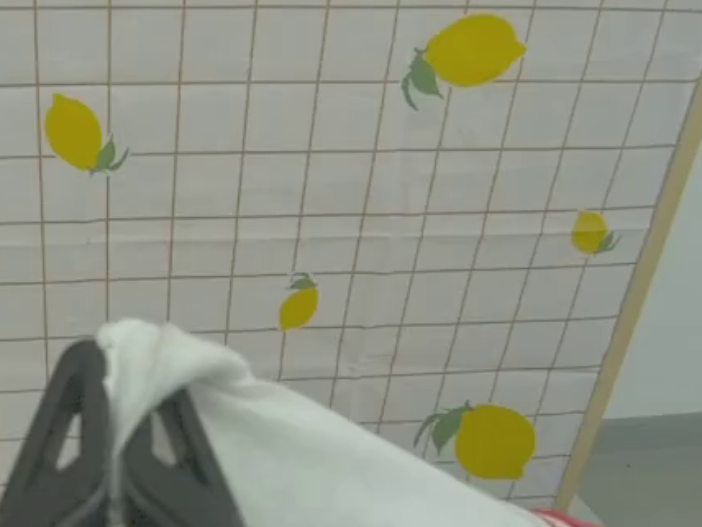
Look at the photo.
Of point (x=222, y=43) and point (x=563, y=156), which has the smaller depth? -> point (x=222, y=43)
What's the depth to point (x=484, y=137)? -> 66.3 cm
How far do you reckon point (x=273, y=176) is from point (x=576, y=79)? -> 23.2 cm
